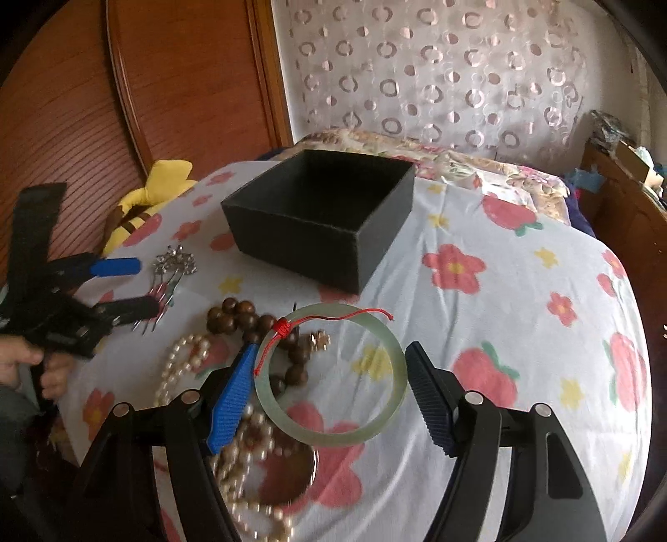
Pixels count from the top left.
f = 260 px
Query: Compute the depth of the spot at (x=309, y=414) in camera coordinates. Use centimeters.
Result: Estimated at 13.2 cm.
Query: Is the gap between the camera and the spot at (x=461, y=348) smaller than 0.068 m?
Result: no
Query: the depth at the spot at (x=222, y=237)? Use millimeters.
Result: I'd say 259 mm.
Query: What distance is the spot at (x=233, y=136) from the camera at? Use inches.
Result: I'd say 36.8 in.
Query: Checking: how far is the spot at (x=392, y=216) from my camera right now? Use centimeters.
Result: Maybe 19.2 cm.
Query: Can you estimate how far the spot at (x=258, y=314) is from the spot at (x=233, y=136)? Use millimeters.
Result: roughly 1067 mm
